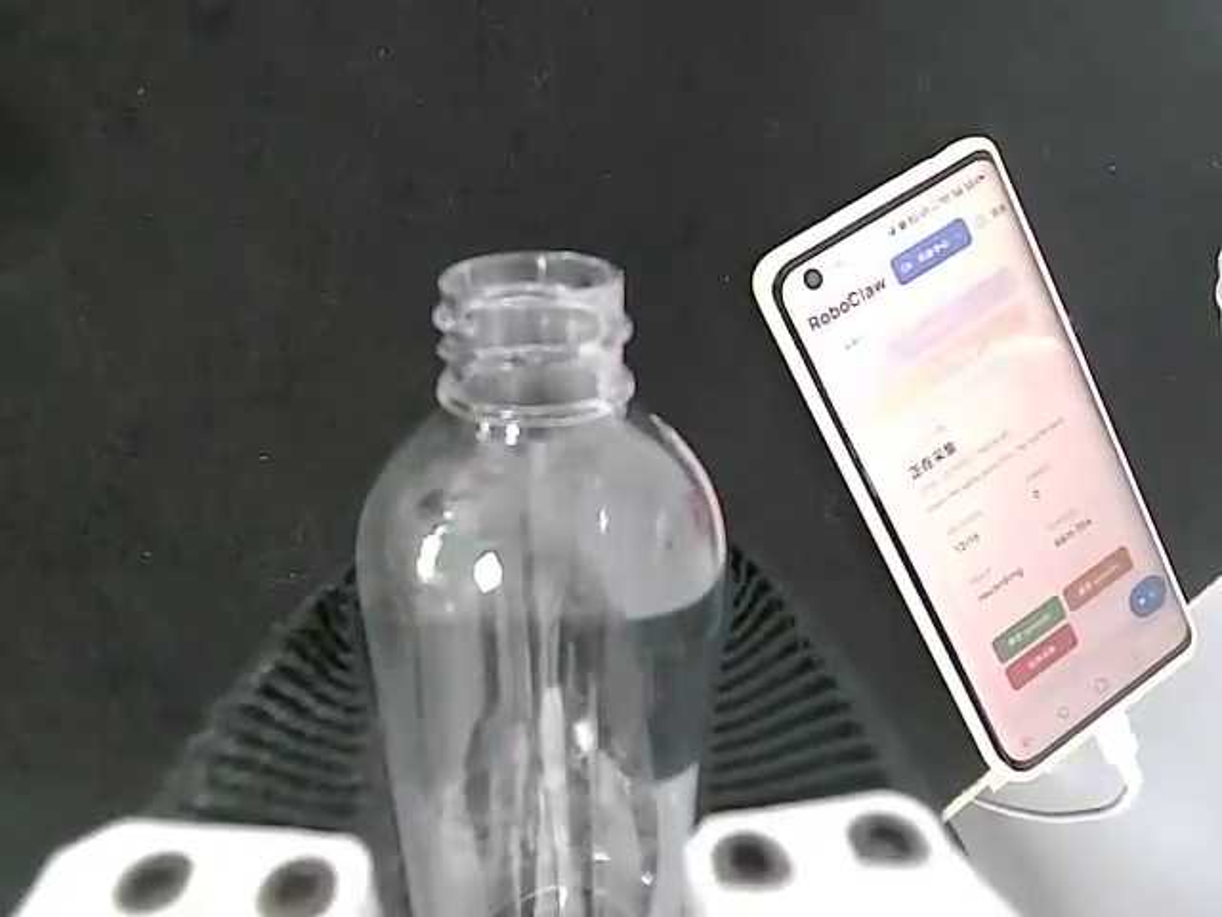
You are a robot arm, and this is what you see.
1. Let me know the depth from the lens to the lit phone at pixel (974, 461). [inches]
approximately 8.7 inches
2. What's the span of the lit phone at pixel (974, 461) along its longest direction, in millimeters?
approximately 155 millimeters
